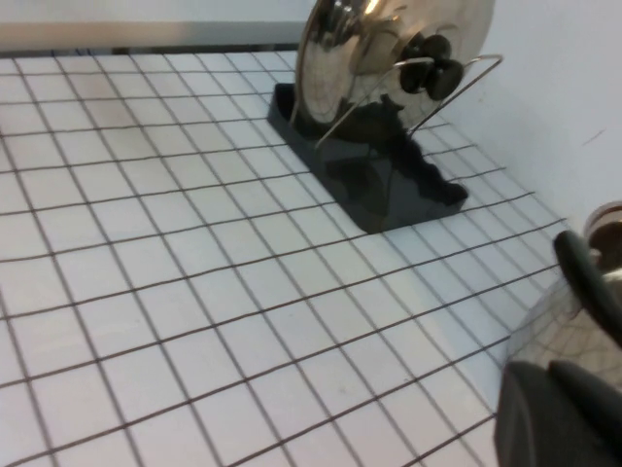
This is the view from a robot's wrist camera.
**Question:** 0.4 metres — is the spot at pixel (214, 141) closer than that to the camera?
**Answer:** Nope.

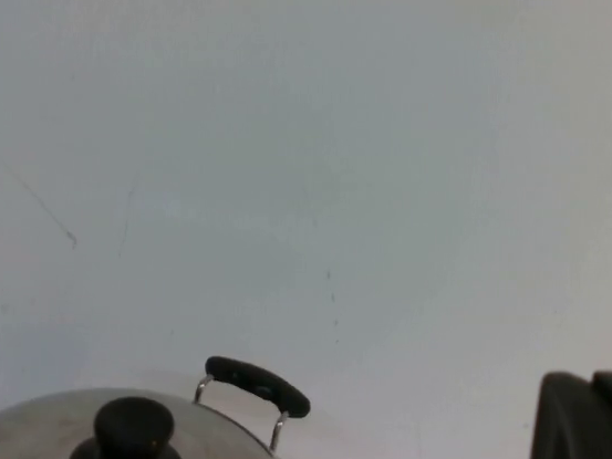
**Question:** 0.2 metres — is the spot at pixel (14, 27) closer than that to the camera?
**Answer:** Nope.

